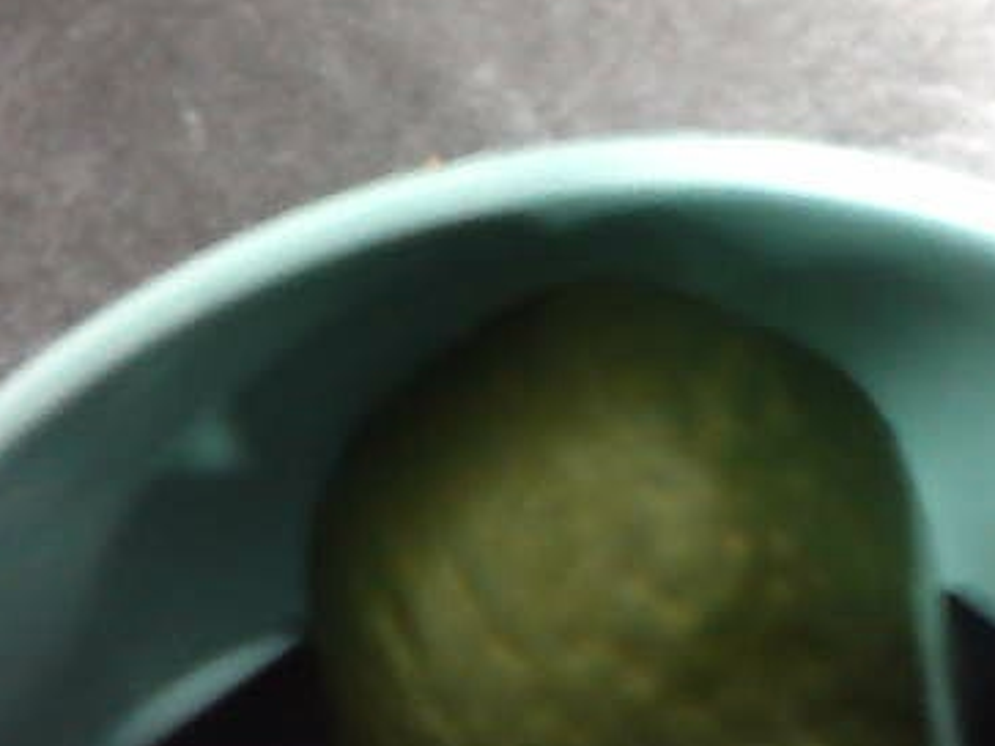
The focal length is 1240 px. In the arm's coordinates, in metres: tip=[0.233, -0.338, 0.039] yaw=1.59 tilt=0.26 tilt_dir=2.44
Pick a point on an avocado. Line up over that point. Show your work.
Avocado: pixel (629, 629)
Going straight down, the gripper lands at: (663, 626)
Offset right in the image: about -0.008 m
Offset up in the image: about 0.014 m
Image right, in the arm's axes = (cos(yaw), sin(yaw)) = (cos(1.59), sin(1.59)) = (-0.019, 1.000)
Image up, in the arm's axes = (-sin(yaw), cos(yaw)) = (-1.000, -0.019)
Move = offset right * image right + offset up * image up = -0.008 * (-0.019, 1.000) + 0.014 * (-1.000, -0.019) = (-0.014, -0.008) m
Target = tip + move = (0.233, -0.338) + (-0.014, -0.008) = (0.219, -0.346) m
Distance to move = sqrt((-0.014)^2 + (-0.008)^2) = 0.016 m
Lined up to begin with (within 0.02 m)? 0.016 < 0.02, so yes
